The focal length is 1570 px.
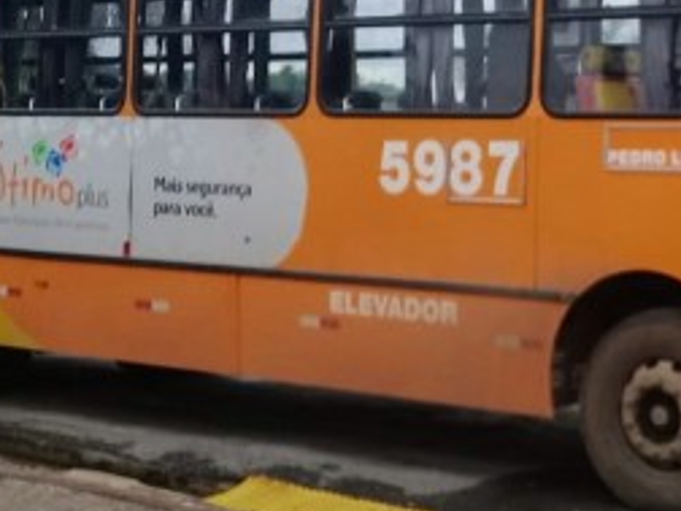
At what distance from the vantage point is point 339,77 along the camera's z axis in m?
8.71

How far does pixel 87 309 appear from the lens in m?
10.1

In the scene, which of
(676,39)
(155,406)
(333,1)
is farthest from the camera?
(155,406)

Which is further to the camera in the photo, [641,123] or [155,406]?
[155,406]

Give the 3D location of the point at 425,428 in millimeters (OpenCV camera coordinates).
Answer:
(537, 1082, 9912)

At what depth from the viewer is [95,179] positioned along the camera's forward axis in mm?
10006

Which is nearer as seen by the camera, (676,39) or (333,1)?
(676,39)

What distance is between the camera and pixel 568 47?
25.2 ft

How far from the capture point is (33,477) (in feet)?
27.7

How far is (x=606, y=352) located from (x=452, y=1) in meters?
2.02

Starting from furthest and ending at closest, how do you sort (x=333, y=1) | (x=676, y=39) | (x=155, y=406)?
(x=155, y=406) > (x=333, y=1) > (x=676, y=39)

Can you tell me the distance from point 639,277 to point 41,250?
4456 mm

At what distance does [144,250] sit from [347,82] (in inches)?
75.0

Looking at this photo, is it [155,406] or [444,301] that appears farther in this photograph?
[155,406]

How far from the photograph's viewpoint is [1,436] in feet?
32.2

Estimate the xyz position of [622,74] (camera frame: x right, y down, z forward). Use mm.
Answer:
(1367, -876, 7498)

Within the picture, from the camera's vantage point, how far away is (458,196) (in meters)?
8.16

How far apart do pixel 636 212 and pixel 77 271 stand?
416 cm

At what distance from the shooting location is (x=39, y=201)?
410 inches

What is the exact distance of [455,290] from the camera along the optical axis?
26.9 ft

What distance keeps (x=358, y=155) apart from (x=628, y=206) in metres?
1.75

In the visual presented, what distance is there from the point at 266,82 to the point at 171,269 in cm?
134

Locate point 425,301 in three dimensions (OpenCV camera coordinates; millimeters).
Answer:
(451, 243, 8329)
